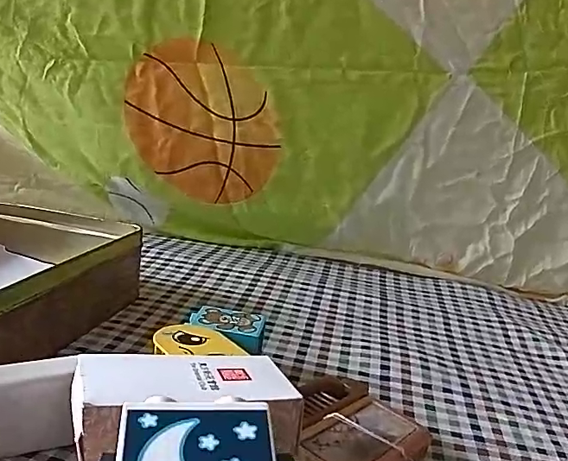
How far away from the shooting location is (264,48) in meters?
0.480

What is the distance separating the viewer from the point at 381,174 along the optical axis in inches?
19.77

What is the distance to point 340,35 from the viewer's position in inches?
18.75

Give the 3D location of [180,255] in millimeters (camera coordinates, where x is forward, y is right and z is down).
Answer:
(495, -97, 23)

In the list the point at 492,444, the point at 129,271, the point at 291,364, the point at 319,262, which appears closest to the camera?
the point at 492,444

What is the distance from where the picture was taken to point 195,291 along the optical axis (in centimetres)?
41.0

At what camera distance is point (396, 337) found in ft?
1.238

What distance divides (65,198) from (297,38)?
296 mm

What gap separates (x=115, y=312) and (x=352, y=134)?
0.903 ft

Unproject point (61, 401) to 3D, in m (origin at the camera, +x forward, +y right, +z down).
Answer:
(0.191, -0.088, 0.067)

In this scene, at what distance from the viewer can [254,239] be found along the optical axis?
1.759ft

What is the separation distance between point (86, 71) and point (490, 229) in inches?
16.73

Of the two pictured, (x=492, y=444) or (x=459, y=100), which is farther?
(x=459, y=100)

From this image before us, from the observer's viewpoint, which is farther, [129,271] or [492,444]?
[129,271]

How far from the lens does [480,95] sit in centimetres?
48.3

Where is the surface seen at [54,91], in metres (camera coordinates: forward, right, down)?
(0.492, -0.224, -0.150)

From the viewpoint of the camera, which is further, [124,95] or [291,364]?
[124,95]

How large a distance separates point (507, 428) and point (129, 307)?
0.860 feet

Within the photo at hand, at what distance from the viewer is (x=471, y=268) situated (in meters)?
0.520

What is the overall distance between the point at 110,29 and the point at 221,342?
0.361 meters

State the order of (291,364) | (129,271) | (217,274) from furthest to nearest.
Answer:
(217,274)
(129,271)
(291,364)

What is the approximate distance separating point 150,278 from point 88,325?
0.114 metres

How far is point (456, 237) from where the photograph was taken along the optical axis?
514 millimetres
